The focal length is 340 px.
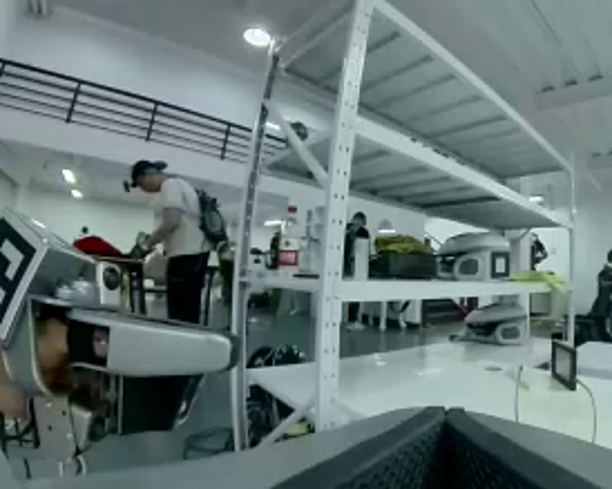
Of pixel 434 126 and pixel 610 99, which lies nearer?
pixel 434 126

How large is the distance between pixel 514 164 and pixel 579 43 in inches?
47.52

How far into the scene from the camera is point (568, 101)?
7.512ft

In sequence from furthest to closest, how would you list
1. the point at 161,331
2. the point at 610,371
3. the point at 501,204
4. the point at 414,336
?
1. the point at 414,336
2. the point at 501,204
3. the point at 610,371
4. the point at 161,331

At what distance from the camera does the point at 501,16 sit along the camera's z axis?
1.833m

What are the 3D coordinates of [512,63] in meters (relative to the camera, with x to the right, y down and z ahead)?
(1.635, -1.597, 2.273)

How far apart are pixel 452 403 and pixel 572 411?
272 millimetres

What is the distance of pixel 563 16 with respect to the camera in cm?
158.4

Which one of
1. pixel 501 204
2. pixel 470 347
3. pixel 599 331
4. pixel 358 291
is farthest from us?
pixel 599 331

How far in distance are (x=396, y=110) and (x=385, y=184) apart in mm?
433

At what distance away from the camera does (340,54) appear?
1.199 meters

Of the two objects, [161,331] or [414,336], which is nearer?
[161,331]

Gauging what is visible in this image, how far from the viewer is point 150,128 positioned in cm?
562.5

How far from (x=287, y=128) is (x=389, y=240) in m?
0.652

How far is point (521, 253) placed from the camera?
7.100ft

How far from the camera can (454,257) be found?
163.6 cm

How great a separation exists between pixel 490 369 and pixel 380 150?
0.773 meters

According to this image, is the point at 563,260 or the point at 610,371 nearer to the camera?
the point at 610,371

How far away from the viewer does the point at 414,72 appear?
121.9cm

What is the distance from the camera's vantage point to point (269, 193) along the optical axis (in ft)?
18.899

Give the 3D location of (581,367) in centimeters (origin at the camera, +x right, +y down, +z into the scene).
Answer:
(114.5, 57.5, 108.2)

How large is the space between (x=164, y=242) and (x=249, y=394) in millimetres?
1145

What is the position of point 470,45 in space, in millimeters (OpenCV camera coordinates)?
(1194, -1637, 2239)
